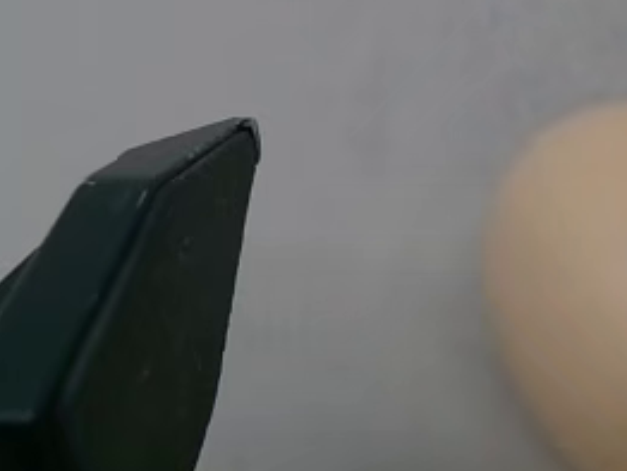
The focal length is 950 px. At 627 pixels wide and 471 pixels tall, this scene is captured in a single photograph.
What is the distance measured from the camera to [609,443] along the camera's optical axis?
88 millimetres

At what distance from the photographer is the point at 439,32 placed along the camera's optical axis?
0.155m

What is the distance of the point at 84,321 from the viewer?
0.219ft

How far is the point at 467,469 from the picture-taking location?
4.30 inches

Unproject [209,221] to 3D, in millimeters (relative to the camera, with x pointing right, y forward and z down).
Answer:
(-9, 89, -1)

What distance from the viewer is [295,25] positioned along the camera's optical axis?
16.3 cm

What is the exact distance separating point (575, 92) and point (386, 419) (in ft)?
0.195

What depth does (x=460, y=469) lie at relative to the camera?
10.9 centimetres

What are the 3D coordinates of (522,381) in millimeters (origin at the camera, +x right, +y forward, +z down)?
(21, 96, 15)

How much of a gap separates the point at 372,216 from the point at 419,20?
41 mm

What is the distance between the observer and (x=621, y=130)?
98 millimetres

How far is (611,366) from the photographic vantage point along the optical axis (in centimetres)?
8.6

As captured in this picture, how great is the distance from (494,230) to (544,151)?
0.011 metres

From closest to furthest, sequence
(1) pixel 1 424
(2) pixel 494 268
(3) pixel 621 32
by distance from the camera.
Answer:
(1) pixel 1 424 < (2) pixel 494 268 < (3) pixel 621 32

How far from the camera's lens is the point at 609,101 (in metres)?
0.138

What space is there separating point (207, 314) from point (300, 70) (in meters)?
0.077

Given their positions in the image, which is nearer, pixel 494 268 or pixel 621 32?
pixel 494 268

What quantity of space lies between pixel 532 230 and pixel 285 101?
0.219ft

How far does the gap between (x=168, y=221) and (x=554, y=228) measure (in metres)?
0.039

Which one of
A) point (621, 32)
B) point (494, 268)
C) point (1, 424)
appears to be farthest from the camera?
point (621, 32)

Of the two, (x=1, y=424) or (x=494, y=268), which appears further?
(x=494, y=268)

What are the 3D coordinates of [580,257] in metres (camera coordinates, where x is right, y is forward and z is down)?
(0.026, 0.090, 0.002)
